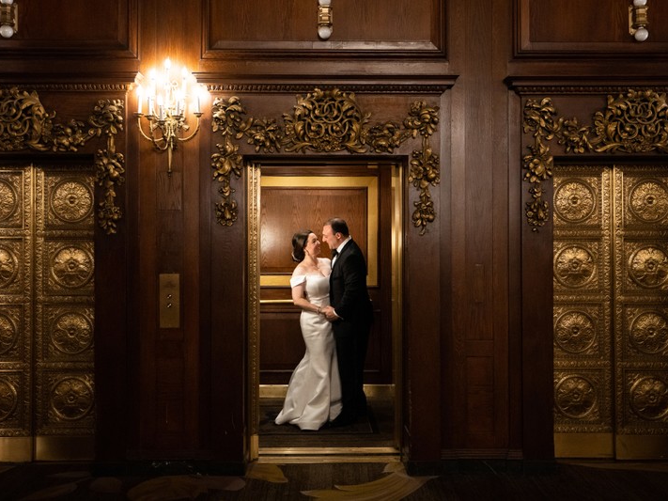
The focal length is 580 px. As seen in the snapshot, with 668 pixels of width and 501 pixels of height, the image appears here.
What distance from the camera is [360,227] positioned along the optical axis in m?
6.67

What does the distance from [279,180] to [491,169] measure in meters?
2.90

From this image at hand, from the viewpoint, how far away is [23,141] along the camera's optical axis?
4.23m

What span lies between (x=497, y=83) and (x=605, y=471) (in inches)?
117

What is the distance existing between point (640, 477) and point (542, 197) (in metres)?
2.12

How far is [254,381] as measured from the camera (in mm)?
4474

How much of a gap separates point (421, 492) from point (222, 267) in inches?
82.6

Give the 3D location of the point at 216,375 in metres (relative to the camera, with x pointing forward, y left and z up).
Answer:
(4.28, 0.87, -0.92)

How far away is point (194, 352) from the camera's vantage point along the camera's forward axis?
4.29 m

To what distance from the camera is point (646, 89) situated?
4.31 m

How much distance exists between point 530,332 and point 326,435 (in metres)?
1.99

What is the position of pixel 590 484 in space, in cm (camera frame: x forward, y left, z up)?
(408, -179, -163)

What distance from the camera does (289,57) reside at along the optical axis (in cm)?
429

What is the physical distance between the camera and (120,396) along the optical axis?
426cm

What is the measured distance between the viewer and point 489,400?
4341mm

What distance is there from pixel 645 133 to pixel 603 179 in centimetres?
45

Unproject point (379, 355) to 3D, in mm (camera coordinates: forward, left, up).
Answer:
(6627, -512, -1196)

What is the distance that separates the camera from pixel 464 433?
434 centimetres
